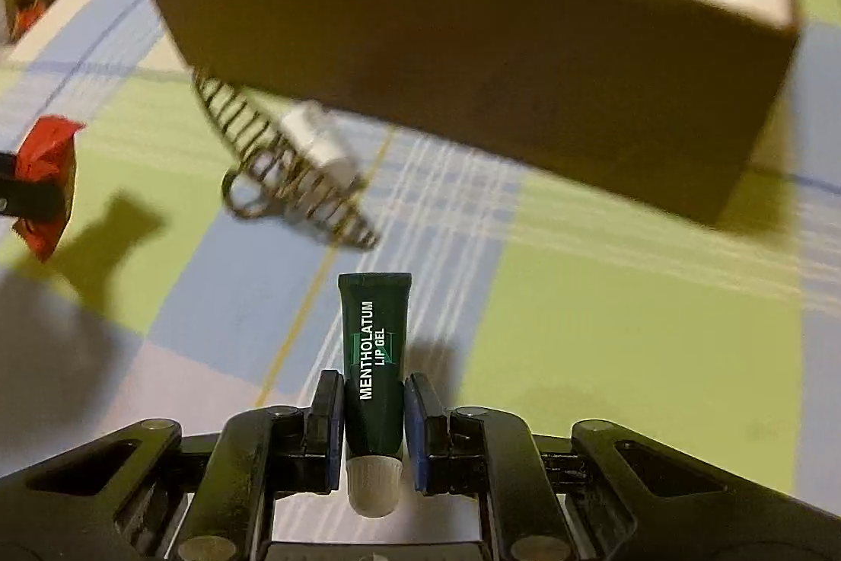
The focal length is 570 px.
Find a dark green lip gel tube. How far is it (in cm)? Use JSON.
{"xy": [375, 349], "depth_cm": 13.8}
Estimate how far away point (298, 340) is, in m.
0.237
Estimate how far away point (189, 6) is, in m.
0.293
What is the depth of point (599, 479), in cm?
7.3
